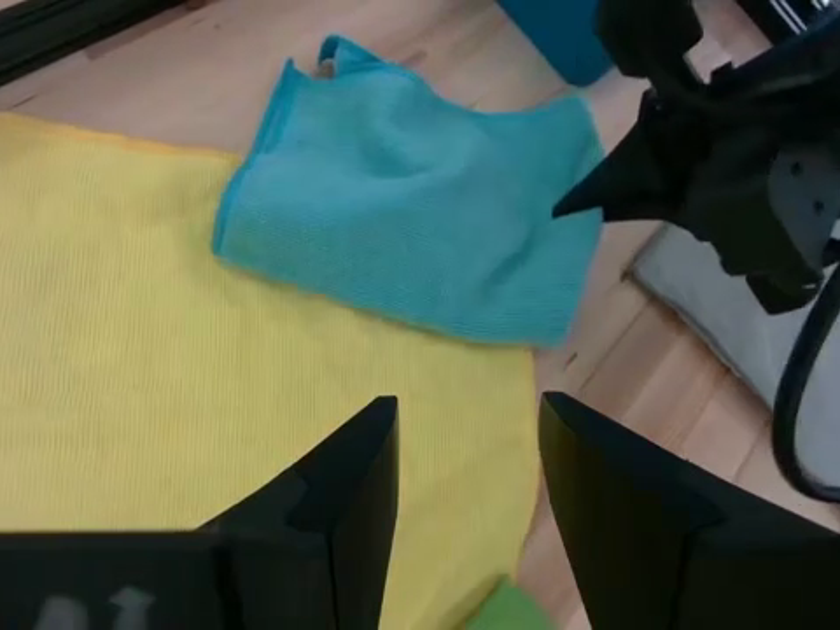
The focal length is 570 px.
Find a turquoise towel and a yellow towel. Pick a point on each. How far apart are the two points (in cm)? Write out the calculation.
Turquoise towel: at (396, 189), depth ≈ 29.6 cm
Yellow towel: at (126, 377), depth ≈ 26.2 cm
Difference across the image ≈ 15.6 cm
Depth difference = 29.6 − 26.2 = 3.4 cm
Distance = √(difference across the image² + depth difference²) = √(15.6² + 3.4²) = 16.0 cm
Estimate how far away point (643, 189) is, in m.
0.281
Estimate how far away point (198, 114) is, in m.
0.307
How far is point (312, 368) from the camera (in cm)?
29.4
